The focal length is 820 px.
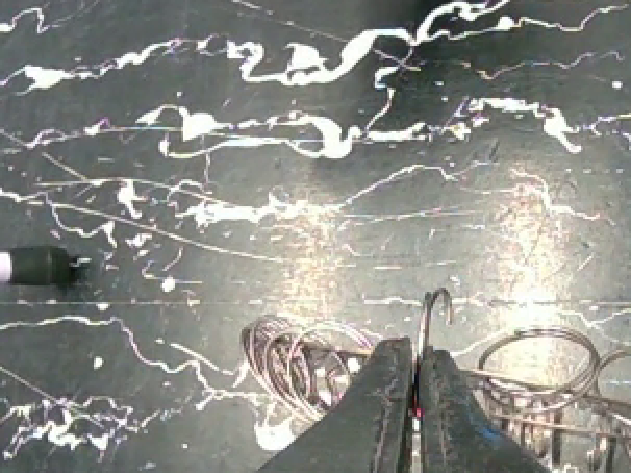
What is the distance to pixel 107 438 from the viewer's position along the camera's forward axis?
14.87 inches

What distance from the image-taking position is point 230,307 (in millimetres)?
372

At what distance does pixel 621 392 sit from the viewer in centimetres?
28.9

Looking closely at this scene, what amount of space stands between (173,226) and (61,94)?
11.4 centimetres

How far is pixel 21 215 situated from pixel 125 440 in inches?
5.50

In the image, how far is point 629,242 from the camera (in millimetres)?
305

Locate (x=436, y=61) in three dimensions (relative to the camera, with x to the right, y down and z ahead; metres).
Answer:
(0.055, -0.079, 0.367)

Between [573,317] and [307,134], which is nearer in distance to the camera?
[573,317]

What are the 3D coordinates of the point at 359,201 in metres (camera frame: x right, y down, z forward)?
(0.020, -0.015, 0.361)

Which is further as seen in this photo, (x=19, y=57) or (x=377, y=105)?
(x=19, y=57)

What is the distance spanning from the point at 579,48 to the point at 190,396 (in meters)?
0.226

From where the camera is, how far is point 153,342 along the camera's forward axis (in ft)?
1.258

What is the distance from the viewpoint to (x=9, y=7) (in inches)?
19.65

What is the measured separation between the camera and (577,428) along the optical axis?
0.957 feet

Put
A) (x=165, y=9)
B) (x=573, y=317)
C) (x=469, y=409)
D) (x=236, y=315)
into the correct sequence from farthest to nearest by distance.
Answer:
(x=165, y=9) → (x=236, y=315) → (x=573, y=317) → (x=469, y=409)

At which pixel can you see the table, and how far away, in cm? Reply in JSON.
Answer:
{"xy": [194, 51], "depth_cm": 43.0}

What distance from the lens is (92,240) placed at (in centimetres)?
41.7

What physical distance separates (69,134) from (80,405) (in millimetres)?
144
